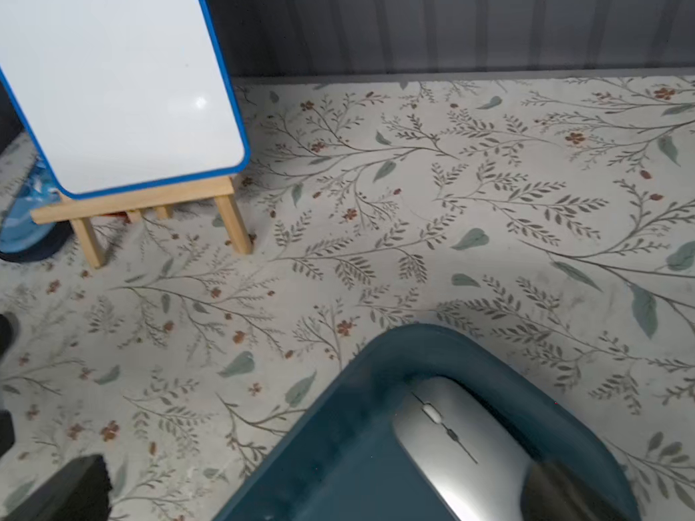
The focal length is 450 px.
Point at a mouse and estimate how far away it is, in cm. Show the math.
Location: (470, 459)
Opposite edges: (441, 499), (516, 441)
Size in pixels = √((516 − 441)² + (499 − 441)²) = 95 px
Actual size ≈ 5.7 cm
Distance from the camera = focal length × actual size ÷ size in pixels = 450 × 5.7 ÷ 95 = 27.0 cm
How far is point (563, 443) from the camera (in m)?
0.250
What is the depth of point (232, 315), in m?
0.418
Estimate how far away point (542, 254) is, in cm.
36.7
